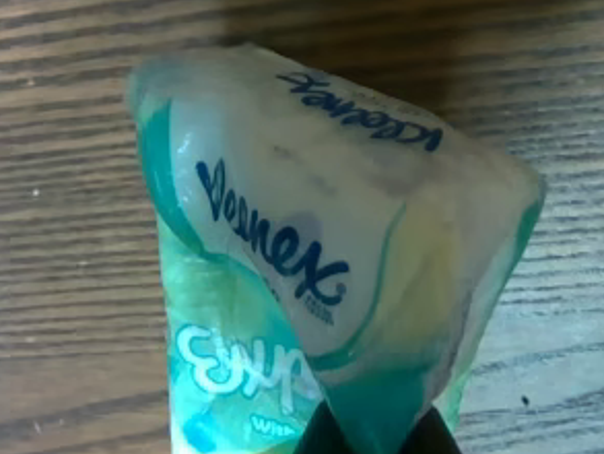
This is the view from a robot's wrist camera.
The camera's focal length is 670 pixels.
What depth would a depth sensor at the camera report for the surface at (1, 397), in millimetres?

166

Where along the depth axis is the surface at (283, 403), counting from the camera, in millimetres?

107

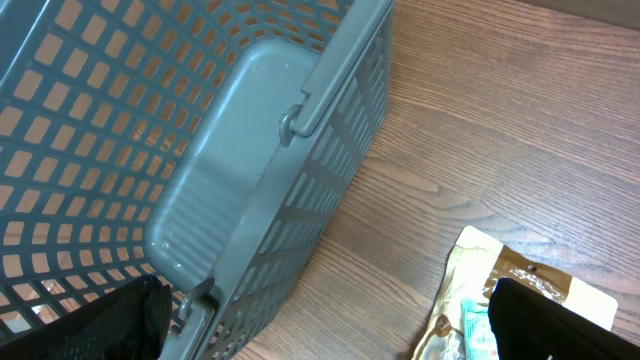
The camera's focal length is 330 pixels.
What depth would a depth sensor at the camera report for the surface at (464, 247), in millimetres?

367

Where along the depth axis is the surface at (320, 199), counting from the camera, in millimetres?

280

